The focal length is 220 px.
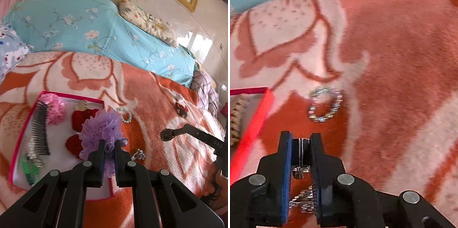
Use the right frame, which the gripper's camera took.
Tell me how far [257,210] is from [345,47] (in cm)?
37.0

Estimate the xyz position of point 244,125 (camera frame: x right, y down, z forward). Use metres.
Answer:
(-0.170, 0.023, 0.347)

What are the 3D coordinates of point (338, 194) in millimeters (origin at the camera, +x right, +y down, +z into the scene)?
(-1, 31, 80)

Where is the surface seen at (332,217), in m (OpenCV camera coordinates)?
(-0.003, 0.038, 0.072)

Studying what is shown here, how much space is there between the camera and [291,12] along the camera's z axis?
1.551ft

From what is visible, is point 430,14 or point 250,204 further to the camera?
point 430,14

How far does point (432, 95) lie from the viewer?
0.869 ft

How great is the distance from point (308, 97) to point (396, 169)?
20.1cm

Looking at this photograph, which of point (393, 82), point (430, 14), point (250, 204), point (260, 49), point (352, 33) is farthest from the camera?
point (260, 49)

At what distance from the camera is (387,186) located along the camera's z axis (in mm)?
219

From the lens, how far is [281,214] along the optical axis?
2.70 inches

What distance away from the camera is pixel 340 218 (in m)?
0.07

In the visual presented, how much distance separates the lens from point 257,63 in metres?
0.45

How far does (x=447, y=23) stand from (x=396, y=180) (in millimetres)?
270

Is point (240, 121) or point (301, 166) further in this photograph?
point (240, 121)

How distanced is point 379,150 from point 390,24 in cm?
24.5

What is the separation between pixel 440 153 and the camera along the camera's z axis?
0.22 meters

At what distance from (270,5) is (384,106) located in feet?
1.34

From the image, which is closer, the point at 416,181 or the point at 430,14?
the point at 416,181

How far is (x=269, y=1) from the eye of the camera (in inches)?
19.05

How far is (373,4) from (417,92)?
0.825 ft

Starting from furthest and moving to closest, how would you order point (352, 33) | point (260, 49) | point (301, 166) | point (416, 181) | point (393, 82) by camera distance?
1. point (260, 49)
2. point (352, 33)
3. point (393, 82)
4. point (416, 181)
5. point (301, 166)

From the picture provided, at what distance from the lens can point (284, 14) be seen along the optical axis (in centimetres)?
47.8
